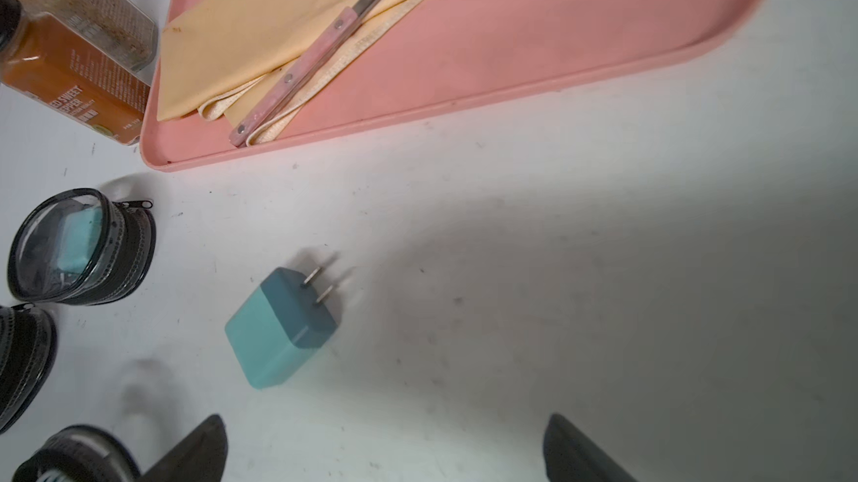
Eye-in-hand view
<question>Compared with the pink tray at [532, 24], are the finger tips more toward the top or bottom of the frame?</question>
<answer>bottom</answer>
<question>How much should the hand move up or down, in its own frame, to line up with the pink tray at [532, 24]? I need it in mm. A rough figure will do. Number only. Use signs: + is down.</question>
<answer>-108</answer>
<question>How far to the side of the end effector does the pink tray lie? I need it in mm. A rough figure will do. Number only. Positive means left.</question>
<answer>-79</answer>
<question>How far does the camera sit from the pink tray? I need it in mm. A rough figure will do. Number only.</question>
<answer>180</answer>
